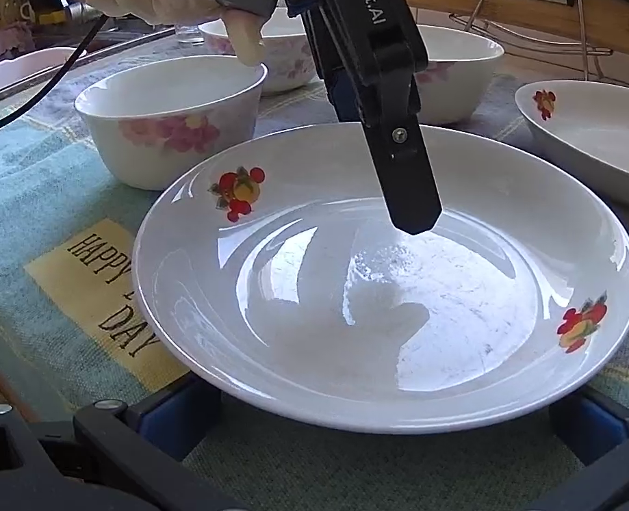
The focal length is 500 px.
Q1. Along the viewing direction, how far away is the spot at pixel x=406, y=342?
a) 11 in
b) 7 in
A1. b

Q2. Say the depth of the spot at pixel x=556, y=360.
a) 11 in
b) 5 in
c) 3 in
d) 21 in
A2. b

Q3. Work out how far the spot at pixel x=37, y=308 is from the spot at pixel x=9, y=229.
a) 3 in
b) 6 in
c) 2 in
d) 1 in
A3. a

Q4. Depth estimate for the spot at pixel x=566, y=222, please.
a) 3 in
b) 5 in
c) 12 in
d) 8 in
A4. d

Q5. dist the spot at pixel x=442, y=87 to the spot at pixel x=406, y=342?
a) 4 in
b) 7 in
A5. b

